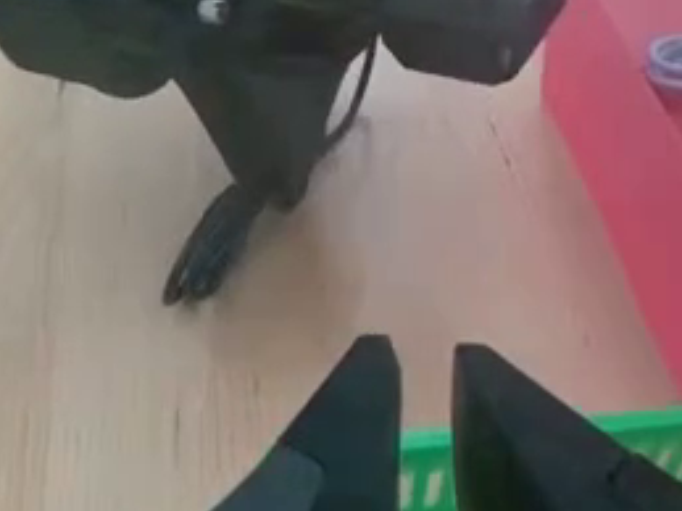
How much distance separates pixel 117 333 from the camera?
27.1cm

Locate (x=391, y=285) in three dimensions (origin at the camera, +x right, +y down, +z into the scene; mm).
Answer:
(17, 10, 286)

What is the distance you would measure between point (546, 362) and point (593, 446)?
0.656 ft

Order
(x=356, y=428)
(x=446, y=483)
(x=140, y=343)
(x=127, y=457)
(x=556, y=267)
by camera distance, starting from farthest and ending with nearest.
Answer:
(x=556, y=267)
(x=140, y=343)
(x=127, y=457)
(x=446, y=483)
(x=356, y=428)

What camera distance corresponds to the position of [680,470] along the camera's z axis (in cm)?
20.8

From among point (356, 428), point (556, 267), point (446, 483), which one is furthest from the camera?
point (556, 267)

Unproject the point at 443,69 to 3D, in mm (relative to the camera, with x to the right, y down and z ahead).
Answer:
(26, -46, 213)

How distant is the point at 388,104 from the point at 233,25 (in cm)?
13.6

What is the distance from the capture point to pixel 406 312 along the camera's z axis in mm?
280

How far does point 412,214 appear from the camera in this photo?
307 mm

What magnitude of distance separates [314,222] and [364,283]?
0.102 ft

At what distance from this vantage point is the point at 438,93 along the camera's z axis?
0.35 meters

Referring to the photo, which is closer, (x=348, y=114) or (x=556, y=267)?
(x=556, y=267)

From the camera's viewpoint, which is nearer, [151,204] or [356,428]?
[356,428]

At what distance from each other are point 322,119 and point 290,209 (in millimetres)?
40

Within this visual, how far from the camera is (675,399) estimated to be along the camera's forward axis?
0.26 m

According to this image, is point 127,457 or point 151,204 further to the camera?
point 151,204

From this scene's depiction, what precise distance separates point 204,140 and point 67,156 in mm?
50

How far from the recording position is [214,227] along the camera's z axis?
0.28 m

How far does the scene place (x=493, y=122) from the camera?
1.109ft

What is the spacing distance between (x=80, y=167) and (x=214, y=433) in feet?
0.39

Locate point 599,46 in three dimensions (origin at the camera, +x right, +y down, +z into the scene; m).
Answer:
(0.088, -0.071, 0.287)

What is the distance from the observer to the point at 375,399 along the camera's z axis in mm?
86
